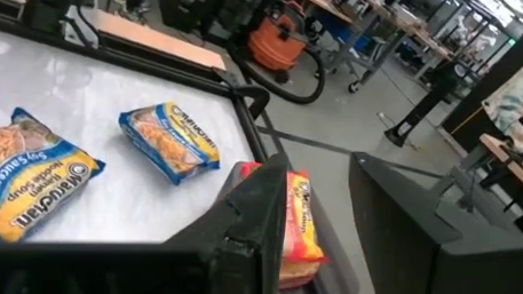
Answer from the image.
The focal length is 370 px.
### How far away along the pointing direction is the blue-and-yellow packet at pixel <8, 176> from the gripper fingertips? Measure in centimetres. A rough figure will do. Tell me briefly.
About 21 centimetres along the axis.

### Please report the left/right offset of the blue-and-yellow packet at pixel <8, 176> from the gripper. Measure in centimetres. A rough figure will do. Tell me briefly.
It's 27 centimetres left.

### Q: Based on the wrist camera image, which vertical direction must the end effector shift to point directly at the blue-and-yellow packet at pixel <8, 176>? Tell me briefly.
It's down.

